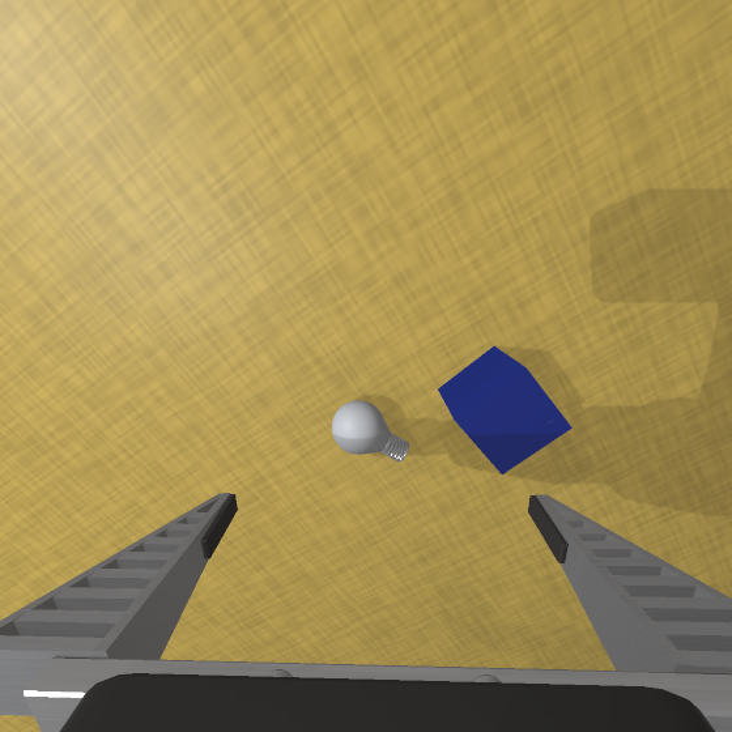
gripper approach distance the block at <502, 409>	39 mm
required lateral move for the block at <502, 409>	right
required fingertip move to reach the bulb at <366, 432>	left: 6 mm / up: 1 mm / forward: 47 mm
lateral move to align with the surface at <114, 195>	left: 121 mm
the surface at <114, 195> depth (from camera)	152 mm
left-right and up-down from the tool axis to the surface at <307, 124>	left: 32 mm / up: 134 mm
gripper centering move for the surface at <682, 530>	right: 189 mm / down: 81 mm
